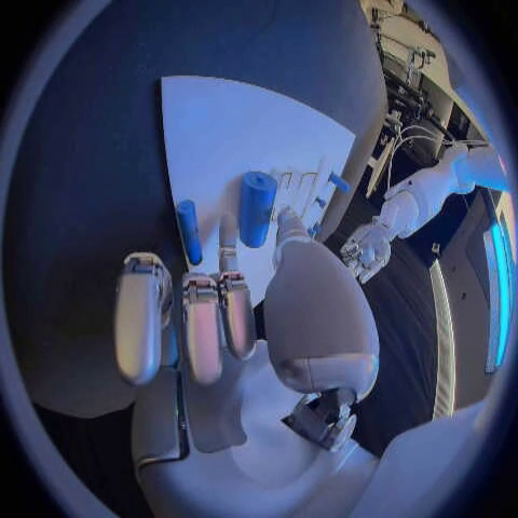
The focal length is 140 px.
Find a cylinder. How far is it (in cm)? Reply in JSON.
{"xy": [258, 208], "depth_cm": 12.6}
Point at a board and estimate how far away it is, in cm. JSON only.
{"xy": [237, 141], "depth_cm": 10.6}
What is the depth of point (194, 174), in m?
0.098
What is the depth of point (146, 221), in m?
0.090
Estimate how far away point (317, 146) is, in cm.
17.9
